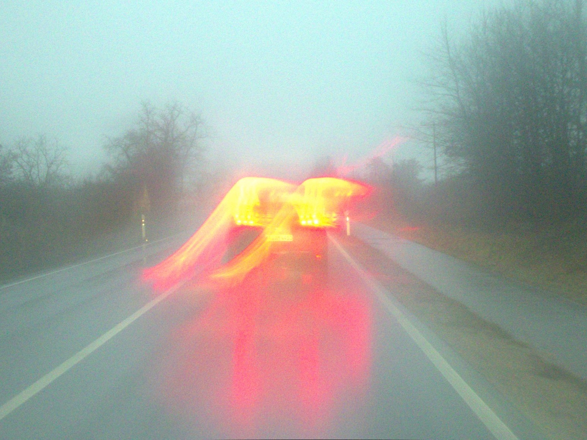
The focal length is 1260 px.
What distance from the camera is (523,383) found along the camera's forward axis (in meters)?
10.9

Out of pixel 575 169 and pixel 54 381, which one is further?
pixel 575 169

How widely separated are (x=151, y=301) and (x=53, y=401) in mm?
7944

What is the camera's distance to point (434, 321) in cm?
1700

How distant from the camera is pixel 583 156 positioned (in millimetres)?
52502

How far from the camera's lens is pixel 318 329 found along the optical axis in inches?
818

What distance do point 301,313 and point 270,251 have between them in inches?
45.4

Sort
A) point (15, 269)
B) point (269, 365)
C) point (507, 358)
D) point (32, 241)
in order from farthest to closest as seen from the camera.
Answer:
1. point (32, 241)
2. point (15, 269)
3. point (269, 365)
4. point (507, 358)

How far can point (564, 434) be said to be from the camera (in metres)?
8.95

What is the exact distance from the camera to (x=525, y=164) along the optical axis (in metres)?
57.5

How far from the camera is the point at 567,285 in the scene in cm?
2481

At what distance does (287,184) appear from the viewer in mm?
20642

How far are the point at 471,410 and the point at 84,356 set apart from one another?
13.5ft

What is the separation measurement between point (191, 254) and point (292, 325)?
6.70 ft

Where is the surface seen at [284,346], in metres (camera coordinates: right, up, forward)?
(-0.14, -2.08, 20.75)

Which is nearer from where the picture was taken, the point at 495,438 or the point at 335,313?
the point at 495,438

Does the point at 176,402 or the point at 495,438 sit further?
the point at 176,402

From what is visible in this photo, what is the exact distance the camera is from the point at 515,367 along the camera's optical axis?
12.4 m

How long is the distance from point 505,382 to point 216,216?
33.4 feet

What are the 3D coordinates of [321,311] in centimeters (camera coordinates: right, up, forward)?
(46, -150, 2075)

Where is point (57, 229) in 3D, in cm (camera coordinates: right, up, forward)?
(-907, -36, 4846)

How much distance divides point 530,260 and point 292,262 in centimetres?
1300

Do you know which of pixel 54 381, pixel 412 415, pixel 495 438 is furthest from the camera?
pixel 54 381
